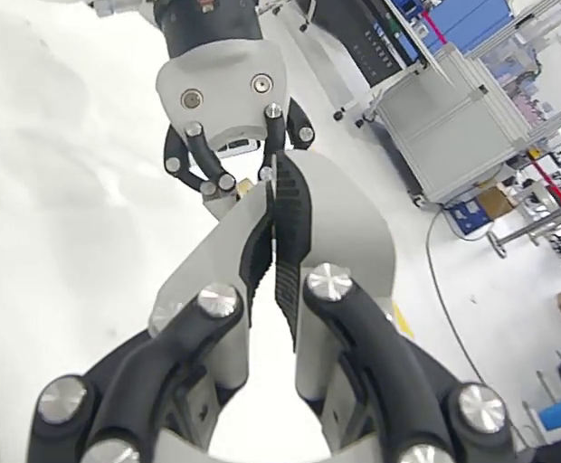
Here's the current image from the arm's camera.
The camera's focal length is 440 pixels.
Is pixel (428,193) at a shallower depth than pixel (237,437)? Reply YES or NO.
NO
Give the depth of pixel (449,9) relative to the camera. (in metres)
Approx. 6.35 m
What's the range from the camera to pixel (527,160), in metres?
Approx. 3.04 m
